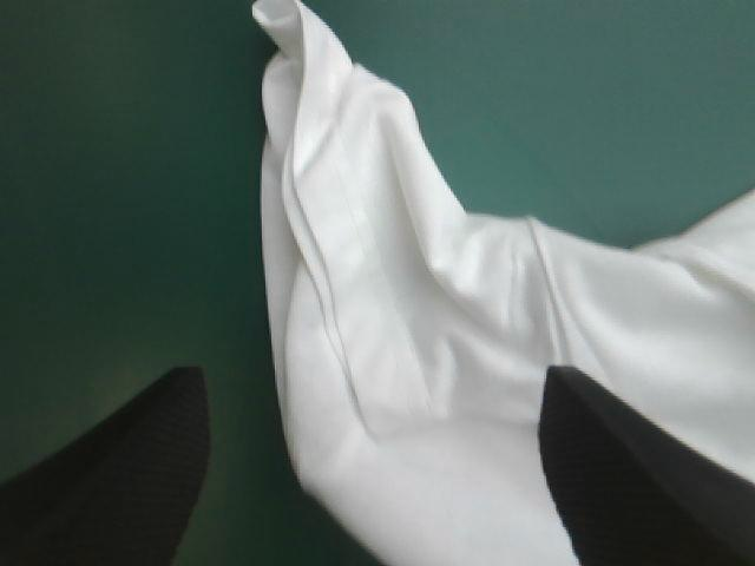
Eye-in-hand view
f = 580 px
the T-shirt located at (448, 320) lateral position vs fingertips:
Right: 31 mm
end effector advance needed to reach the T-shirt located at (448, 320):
112 mm
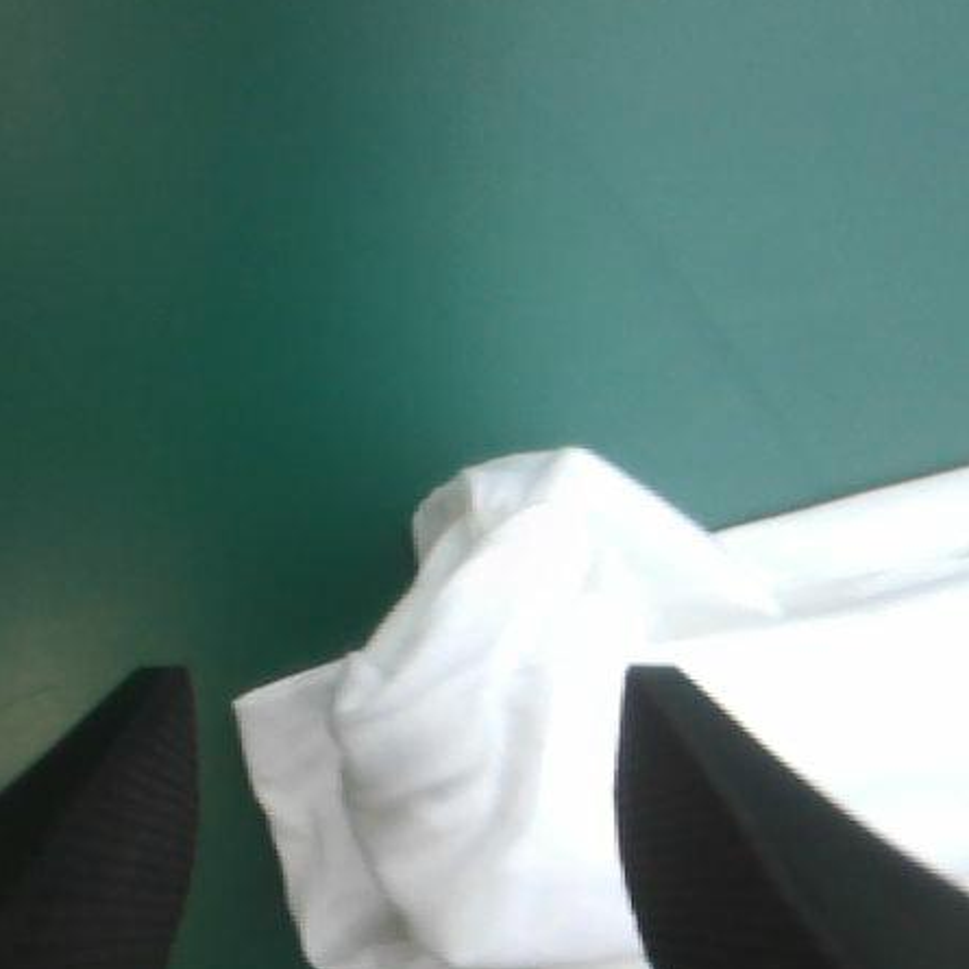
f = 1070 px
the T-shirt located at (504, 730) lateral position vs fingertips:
Right: 20 mm
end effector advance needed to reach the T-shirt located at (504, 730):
92 mm
